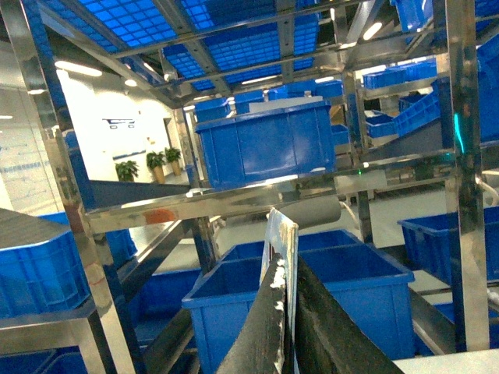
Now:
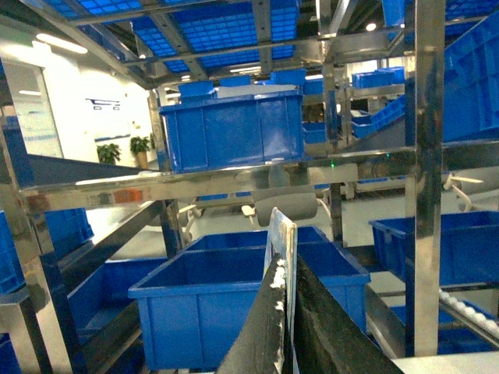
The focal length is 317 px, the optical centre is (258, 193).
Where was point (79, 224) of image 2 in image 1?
[125, 240]
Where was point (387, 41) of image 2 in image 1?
[404, 45]
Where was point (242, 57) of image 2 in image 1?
[264, 71]
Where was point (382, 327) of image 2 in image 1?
[425, 325]
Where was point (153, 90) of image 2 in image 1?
[180, 109]
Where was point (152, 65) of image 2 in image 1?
[178, 86]
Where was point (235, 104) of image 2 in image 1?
[266, 118]
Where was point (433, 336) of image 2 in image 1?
[484, 331]
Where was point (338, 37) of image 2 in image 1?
[358, 46]
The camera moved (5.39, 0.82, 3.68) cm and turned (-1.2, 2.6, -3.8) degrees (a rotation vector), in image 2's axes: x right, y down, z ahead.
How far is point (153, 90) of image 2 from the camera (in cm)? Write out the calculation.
In image 1: (180, 109)
Lens distortion: small
With the camera's turn undone = (180, 109) rotated by (1.2, -2.6, 3.8) degrees = (170, 95)
Disparity in x = 170 - 153 = 17 px
Pixels from centre = 170 - 258 = -88 px
Depth = (focal length * move right - pixels from centre * move ahead) / disparity = (317 * 5.39 - (-88) * 3.68) / 17 = (1708.63 - (-323.84)) / 17 = 2032.47 / 17 = 119.6 cm
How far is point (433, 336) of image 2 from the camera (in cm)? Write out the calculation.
In image 1: (484, 331)
Lens distortion: small
With the camera's turn undone = (484, 331) rotated by (1.2, -2.6, 3.8) degrees = (452, 333)
Disparity in x = 452 - 433 = 19 px
Pixels from centre = 452 - 258 = 194 px
Depth = (focal length * move right - pixels from centre * move ahead) / disparity = (317 * 5.39 - 194 * 3.68) / 19 = (1708.63 - 713.92) / 19 = 994.71 / 19 = 52.4 cm
